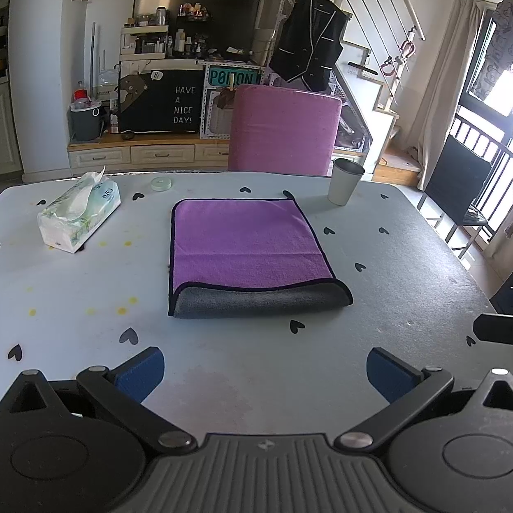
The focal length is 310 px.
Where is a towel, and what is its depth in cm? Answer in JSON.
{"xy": [244, 248], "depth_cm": 57.2}
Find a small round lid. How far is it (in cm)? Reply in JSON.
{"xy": [161, 183], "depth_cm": 66.9}
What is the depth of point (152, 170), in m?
2.116
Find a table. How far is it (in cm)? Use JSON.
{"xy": [61, 291], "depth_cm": 42.9}
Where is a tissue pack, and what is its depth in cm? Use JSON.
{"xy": [79, 214], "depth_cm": 47.8}
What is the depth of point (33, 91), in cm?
135.4
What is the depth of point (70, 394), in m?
0.084
